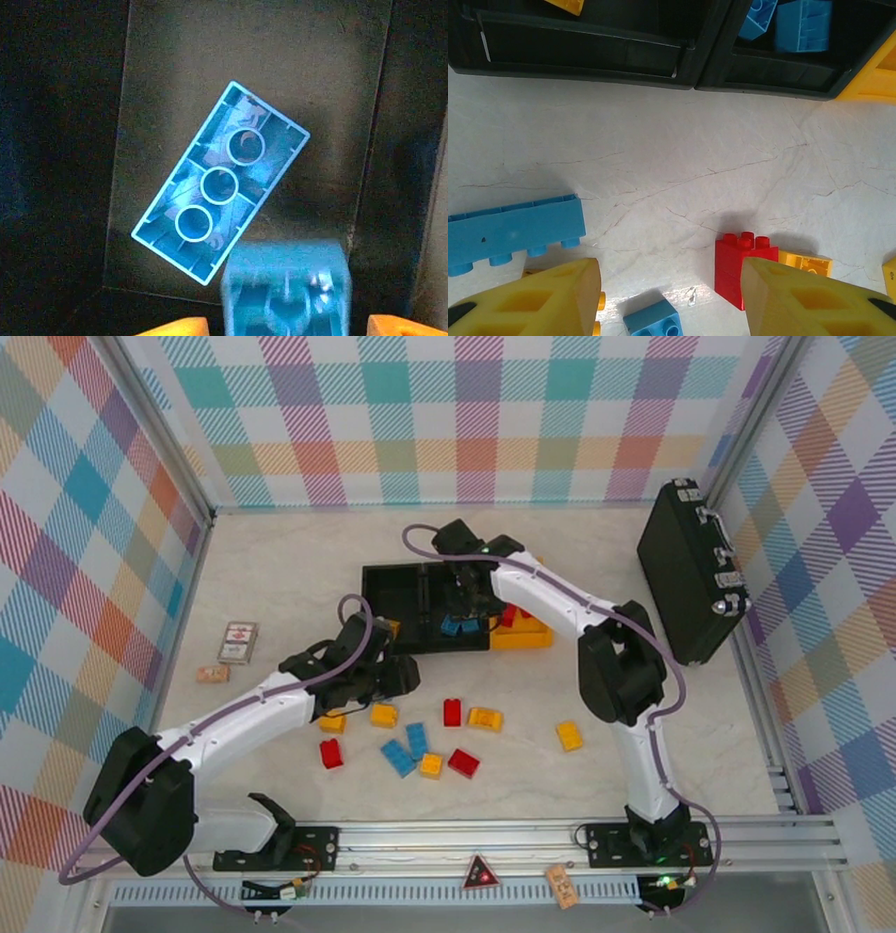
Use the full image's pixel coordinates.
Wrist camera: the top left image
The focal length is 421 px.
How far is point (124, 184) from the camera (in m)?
0.166
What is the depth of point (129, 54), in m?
0.161
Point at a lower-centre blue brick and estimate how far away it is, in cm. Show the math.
Location: (287, 299)
Opposite edges: (224, 315), (349, 315)
Size in the image = 349 - 224 = 125 px
Physical size ≈ 3.8 cm
Depth = focal length * physical size / size in the image = 421 * 3.8 / 125 = 12.8 cm
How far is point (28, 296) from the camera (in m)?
0.123
